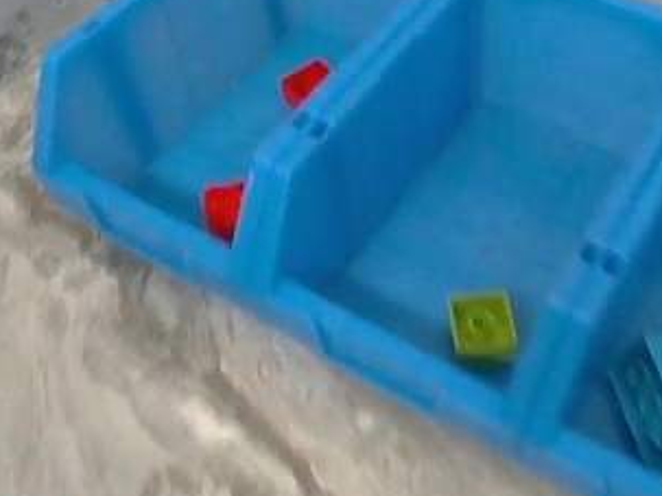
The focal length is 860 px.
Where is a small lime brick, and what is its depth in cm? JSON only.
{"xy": [481, 324], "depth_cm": 45.0}
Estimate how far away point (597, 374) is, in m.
0.442
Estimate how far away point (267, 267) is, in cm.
41.6
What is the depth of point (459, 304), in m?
0.455
